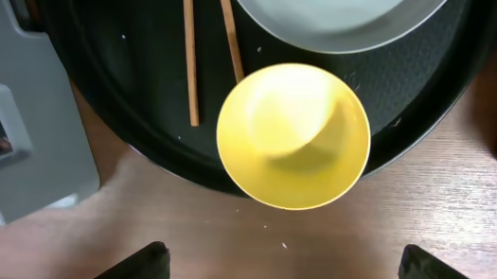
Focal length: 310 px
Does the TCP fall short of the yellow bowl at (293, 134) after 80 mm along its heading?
Yes
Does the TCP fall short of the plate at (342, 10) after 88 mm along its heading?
Yes
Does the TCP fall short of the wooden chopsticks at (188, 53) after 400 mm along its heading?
No
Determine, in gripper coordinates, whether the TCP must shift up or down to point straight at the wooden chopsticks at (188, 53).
Up
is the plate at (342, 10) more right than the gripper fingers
Yes
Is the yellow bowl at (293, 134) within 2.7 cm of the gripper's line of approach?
No
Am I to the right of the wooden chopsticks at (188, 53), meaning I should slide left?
Yes
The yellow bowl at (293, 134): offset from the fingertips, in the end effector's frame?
9 mm right, 36 mm down and 189 mm forward
